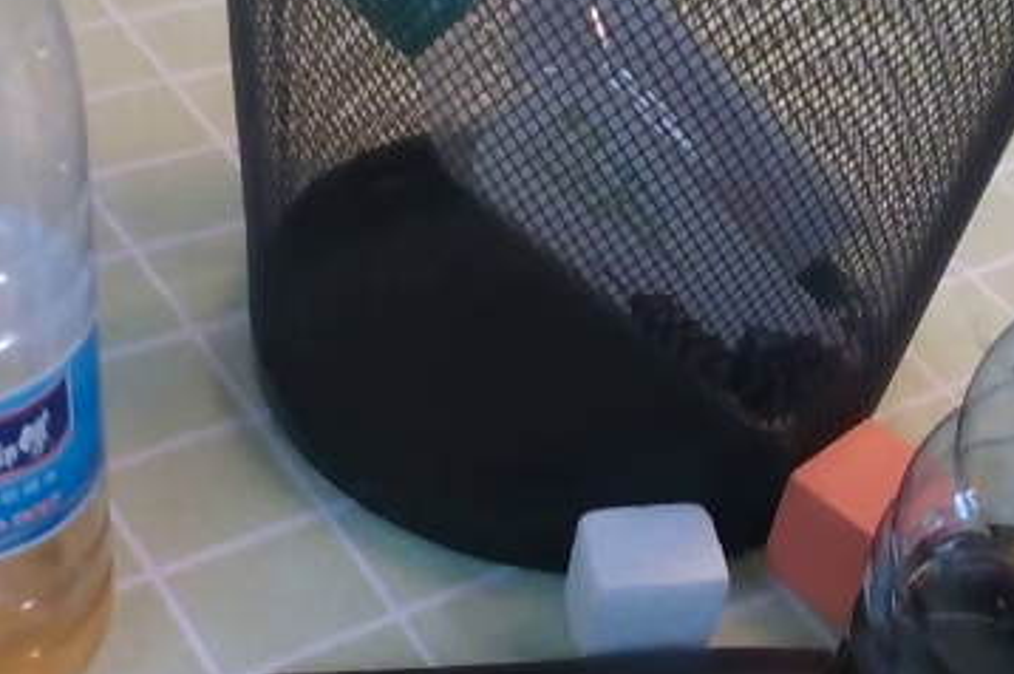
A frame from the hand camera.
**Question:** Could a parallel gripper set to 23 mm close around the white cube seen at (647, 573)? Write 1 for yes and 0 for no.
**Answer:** 0

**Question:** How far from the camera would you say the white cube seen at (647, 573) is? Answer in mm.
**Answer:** 400 mm.

